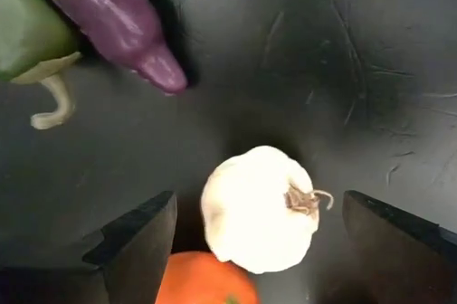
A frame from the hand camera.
Is the purple eggplant located left or right of the gripper in the camera view?
[1] left
[2] right
1
Toward which side of the frame must the garlic bulb be moved to get to the purple eggplant? Choose left or right.
[1] left
[2] right
1
In the image, is the garlic bulb up or down from the purple eggplant?
[1] down
[2] up
1
